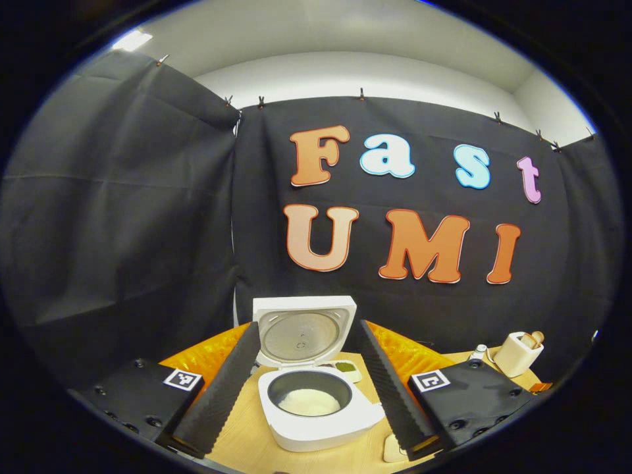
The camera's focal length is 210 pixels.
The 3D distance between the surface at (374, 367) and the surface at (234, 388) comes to 0.084 m.
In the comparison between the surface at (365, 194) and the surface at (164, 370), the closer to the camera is the surface at (164, 370).
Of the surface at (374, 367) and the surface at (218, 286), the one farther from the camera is the surface at (218, 286).
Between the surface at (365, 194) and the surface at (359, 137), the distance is 0.292 m.
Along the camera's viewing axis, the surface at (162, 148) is 0.517 m out.
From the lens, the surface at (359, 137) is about 0.798 m away.
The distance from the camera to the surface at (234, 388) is 0.082 m.
